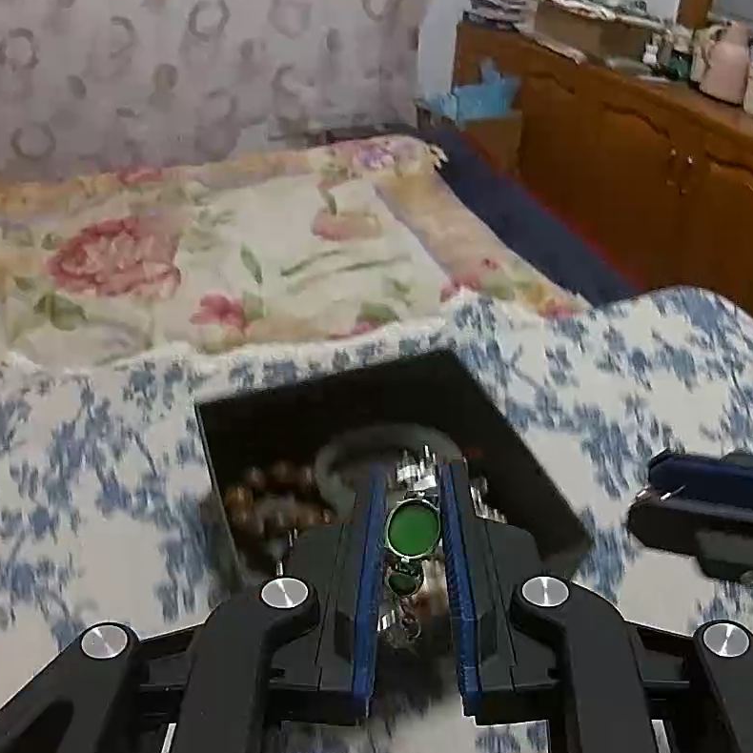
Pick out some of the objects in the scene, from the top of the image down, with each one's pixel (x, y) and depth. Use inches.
1. pink thermos: [724, 78]; 55.5 in
2. blue plastic bag: [493, 96]; 72.7 in
3. wooden cabinet: [557, 159]; 71.3 in
4. wooden cabinet: [633, 213]; 62.3 in
5. black box: [434, 390]; 11.7 in

